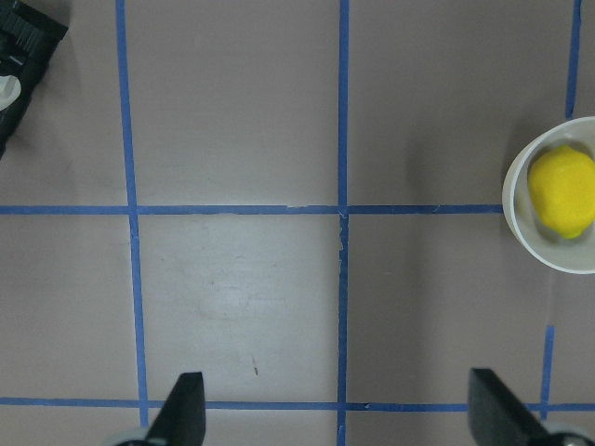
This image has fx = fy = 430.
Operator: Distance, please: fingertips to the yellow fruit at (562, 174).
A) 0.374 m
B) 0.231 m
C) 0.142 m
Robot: A
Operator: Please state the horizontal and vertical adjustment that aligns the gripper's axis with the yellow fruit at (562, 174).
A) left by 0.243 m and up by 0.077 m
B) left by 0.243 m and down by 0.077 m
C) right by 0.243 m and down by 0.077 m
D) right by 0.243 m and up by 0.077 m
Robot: D
